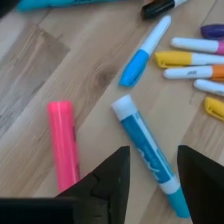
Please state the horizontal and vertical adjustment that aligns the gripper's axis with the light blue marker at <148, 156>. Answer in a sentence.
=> To center the light blue marker at <148, 156> on the tool axis, the gripper moves 0.0 centimetres to the left and 3.6 centimetres down.
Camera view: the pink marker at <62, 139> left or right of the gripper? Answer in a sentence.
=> Relative to the end effector, the pink marker at <62, 139> falls on the left.
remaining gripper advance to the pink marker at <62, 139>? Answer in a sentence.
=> The along-axis distance from the fingertips to the pink marker at <62, 139> works out to 4.5 centimetres.
